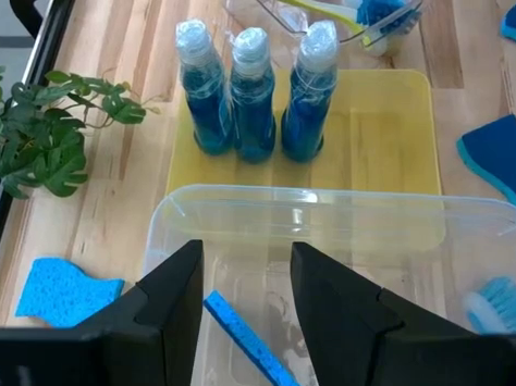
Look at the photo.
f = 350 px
Euclidean distance, fingertips → the blue sponge seen at (245, 347)?
around 7.9 inches
